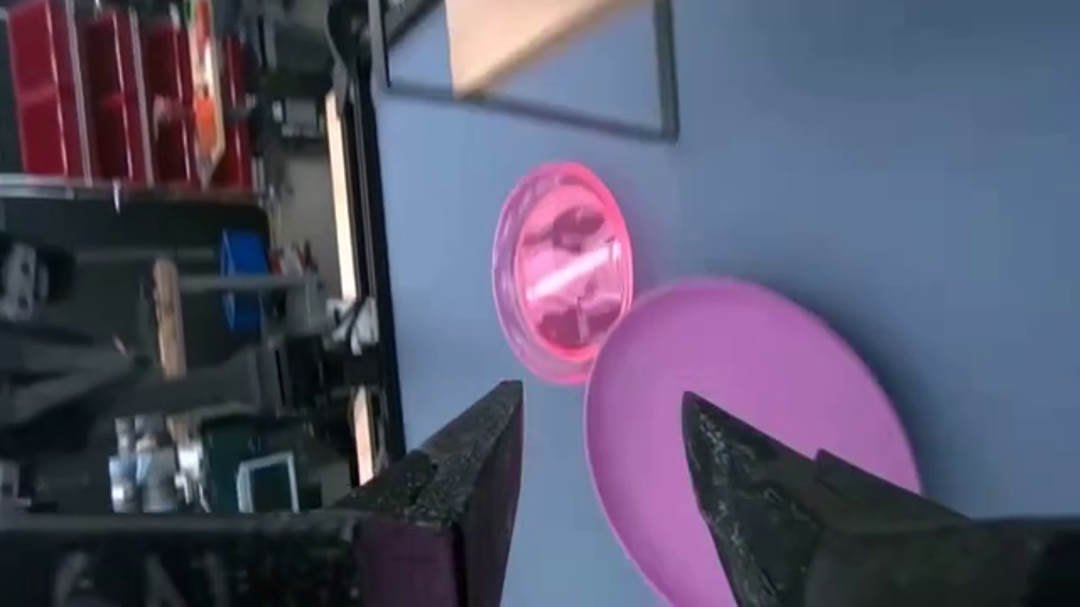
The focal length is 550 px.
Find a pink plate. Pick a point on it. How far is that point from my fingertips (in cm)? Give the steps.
Where the fingertips would meet: at (595, 400), depth ~ 10.9 cm
Pink plate: at (561, 255), depth ~ 40.7 cm
Forward = object depth - fingertip depth = 40.7 - 10.9 = 29.8 cm
Right of the fingertips ~ 0.3 cm
Down from the fingertips ~ -5.7 cm
Total distance = sqrt(forward**2 + right**2 + down**2) = sqrt(29.8**2 + 0.3**2 + (-5.7)**2) = 30.3 cm
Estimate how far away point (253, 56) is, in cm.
265.1
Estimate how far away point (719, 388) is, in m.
0.305
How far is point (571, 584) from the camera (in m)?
0.435
